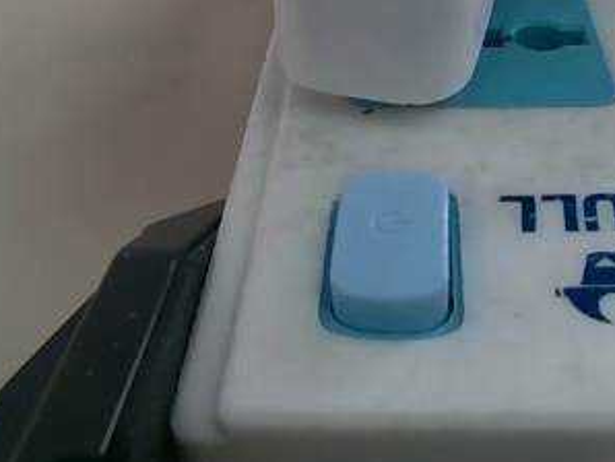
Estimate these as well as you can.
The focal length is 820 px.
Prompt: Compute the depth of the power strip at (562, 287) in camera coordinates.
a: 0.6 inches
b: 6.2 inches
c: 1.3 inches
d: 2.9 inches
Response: d: 2.9 inches

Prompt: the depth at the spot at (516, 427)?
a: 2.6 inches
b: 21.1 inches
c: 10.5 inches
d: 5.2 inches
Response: a: 2.6 inches

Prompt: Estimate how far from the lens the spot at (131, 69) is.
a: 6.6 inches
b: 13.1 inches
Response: a: 6.6 inches

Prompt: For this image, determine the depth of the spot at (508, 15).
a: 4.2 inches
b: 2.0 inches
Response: a: 4.2 inches

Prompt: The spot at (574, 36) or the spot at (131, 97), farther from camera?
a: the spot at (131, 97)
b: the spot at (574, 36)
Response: a: the spot at (131, 97)

